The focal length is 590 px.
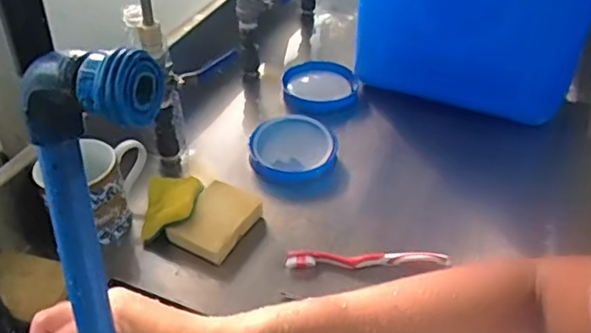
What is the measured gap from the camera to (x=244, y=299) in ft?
2.16

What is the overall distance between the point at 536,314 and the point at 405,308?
0.263 ft

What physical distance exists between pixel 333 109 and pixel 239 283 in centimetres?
33.7

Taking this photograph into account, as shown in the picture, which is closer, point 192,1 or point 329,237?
point 329,237

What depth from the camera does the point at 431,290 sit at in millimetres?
394

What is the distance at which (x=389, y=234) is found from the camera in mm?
728

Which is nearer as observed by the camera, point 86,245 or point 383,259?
point 86,245

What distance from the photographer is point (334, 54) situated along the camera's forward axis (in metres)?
1.31

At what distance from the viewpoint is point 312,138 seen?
0.83 m

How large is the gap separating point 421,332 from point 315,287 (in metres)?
0.30

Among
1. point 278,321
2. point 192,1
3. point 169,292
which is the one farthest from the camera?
point 192,1

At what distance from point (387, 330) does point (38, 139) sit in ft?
0.79

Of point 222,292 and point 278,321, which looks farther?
point 222,292

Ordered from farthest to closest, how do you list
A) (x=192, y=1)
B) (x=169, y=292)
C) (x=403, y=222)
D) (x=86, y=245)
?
(x=192, y=1), (x=403, y=222), (x=169, y=292), (x=86, y=245)

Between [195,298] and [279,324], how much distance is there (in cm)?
30.7

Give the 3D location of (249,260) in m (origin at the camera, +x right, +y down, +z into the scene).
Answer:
(-0.055, 0.112, 0.704)

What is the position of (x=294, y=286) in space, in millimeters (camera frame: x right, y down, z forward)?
(-1, 137, 676)

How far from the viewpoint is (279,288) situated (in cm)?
67.2

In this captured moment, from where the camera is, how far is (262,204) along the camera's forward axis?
748 mm

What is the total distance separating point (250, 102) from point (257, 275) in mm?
414

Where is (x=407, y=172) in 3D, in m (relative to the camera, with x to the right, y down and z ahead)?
(0.154, 0.009, 0.817)

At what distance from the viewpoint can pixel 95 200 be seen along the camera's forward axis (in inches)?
26.16

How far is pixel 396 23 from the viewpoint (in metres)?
0.88
